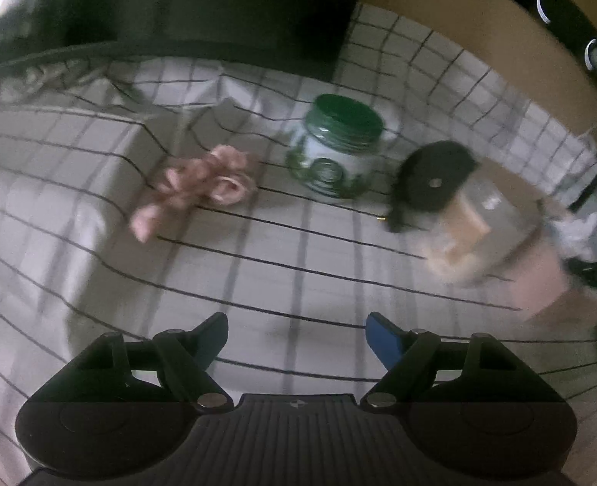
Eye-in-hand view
**Question:** What distance is point (x=494, y=168) from the camera at? Give it in cm.
**Answer:** 19.8 cm

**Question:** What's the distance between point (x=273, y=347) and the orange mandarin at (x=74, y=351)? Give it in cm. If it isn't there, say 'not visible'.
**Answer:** not visible

**Question:** What depth does the camera see the green-lidded jar at? Give it in cm. If it isn't there, say 'not visible'.
**Answer:** 22.0 cm

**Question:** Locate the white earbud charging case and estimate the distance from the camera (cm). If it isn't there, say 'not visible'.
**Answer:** not visible

**Question:** How far would I have to move to get from the white checked cloth at (x=257, y=270) to point (x=378, y=212) in a straight line? Give it in cm. If it isn't there, say 'not visible'.
**Answer:** 13.8 cm

**Question:** How much larger is the depth of point (x=446, y=179) than that of the pink ribbon bow at (x=196, y=186)? Give it in cm. If it isn't there, say 'not visible'.
**Answer:** 3.5 cm

